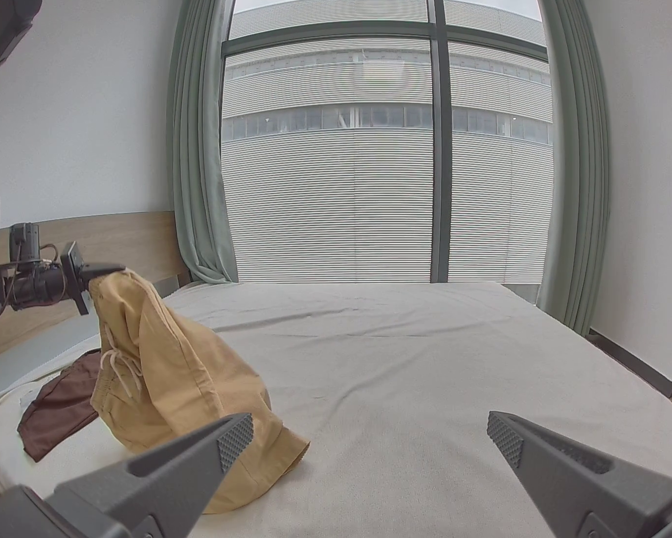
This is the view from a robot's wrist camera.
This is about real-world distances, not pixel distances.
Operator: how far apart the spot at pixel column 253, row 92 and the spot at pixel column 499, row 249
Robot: 1.849 meters.
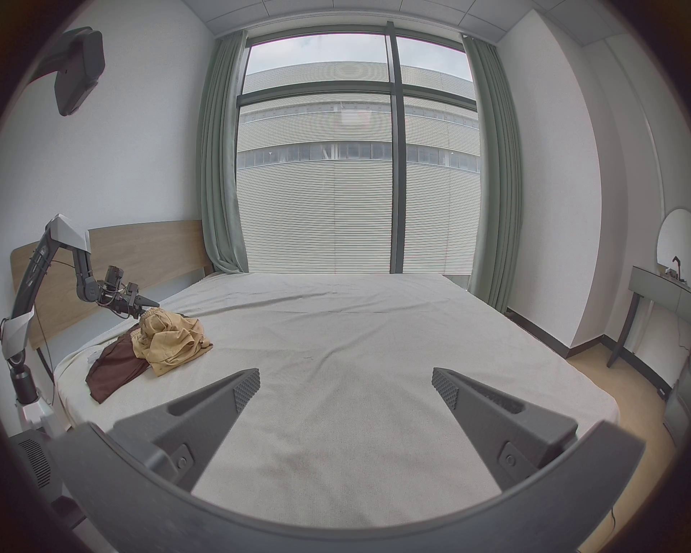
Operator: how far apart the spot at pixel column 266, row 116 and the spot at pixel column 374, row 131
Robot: 0.958 meters.
